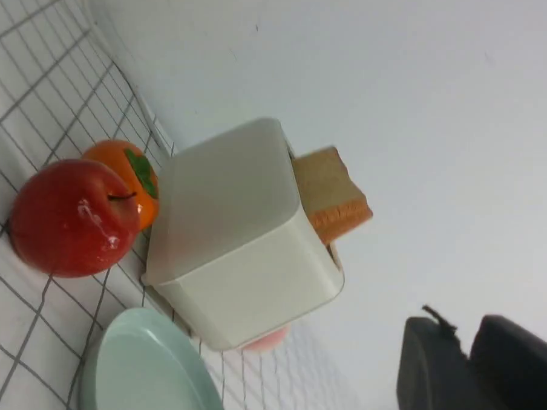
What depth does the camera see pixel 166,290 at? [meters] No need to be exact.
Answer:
around 0.47 meters
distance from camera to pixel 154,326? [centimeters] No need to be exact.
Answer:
around 46 centimeters
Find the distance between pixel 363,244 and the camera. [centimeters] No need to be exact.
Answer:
around 92 centimeters
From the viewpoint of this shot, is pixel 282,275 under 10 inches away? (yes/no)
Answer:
no
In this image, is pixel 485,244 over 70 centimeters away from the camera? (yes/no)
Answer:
yes
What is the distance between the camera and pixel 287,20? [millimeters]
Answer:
around 736 millimeters
